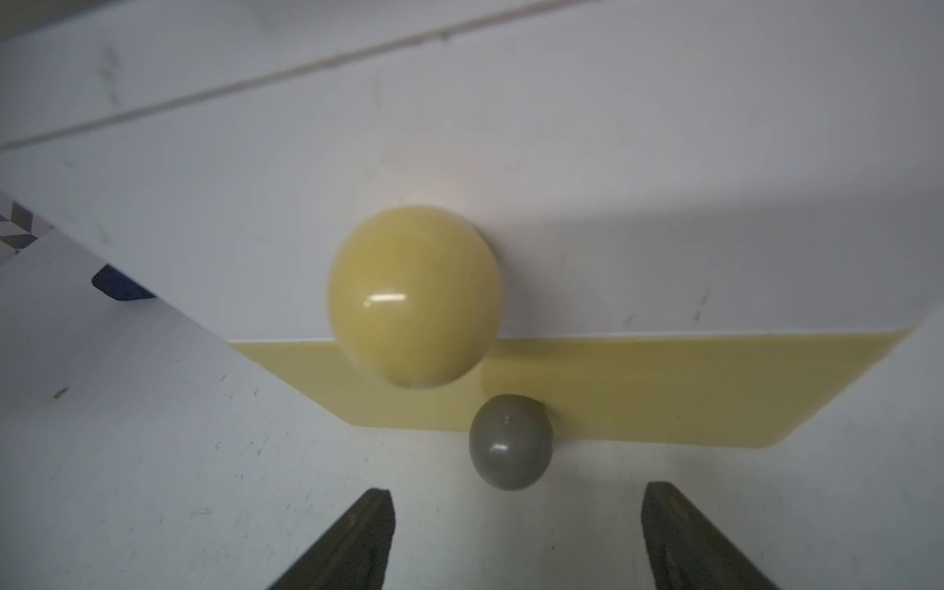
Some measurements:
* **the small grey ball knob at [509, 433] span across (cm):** 2.7
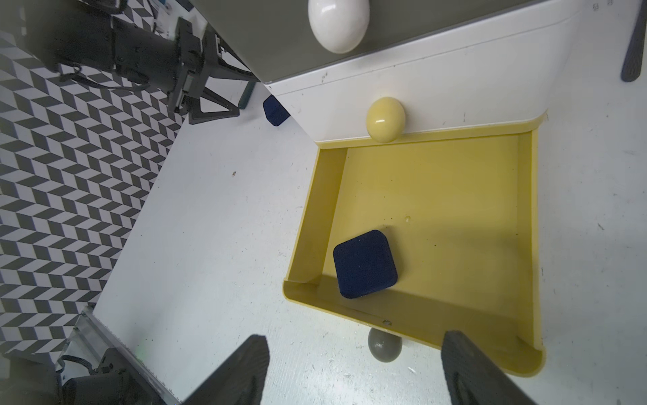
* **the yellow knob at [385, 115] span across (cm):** 2.7
